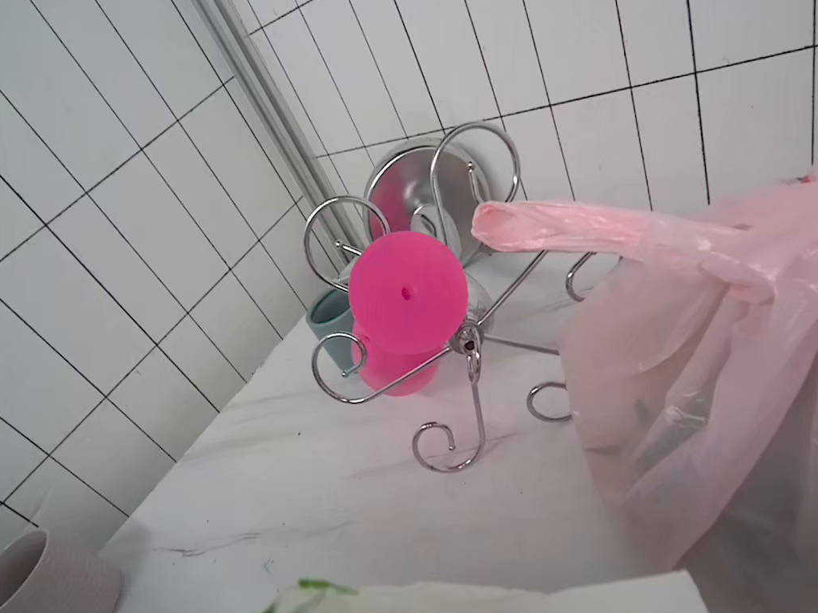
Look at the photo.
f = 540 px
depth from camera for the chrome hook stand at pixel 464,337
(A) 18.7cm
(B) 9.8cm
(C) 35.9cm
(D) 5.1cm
(C)
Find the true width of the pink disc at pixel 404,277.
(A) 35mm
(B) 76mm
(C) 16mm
(B)
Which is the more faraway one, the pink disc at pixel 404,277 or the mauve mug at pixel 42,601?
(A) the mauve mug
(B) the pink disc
(A)
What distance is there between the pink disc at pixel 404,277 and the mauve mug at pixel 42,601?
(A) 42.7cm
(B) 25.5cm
(A)
